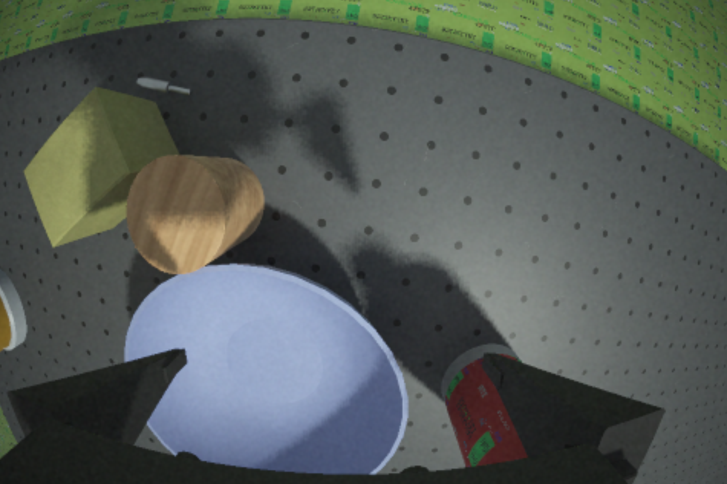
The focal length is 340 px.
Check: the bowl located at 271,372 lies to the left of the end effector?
yes
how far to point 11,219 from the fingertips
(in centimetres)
The gap is 34.3 centimetres.
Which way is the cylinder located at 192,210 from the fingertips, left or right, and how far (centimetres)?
6.5 centimetres to the left, more or less.
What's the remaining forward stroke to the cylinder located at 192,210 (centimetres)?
Estimated 3.8 centimetres.
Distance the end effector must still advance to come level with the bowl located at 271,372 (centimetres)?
10.8 centimetres along the approach axis.
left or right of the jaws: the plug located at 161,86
I'd say left.
